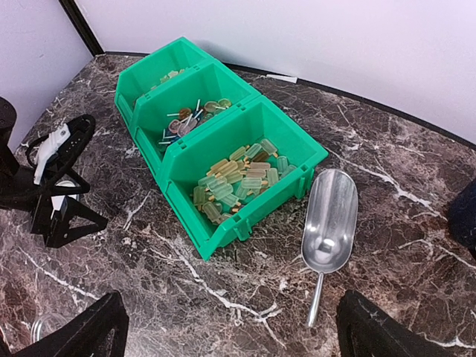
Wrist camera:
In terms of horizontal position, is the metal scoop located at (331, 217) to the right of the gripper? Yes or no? Yes.
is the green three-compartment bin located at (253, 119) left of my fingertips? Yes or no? No.
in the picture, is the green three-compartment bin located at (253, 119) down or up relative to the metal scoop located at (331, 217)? Up.
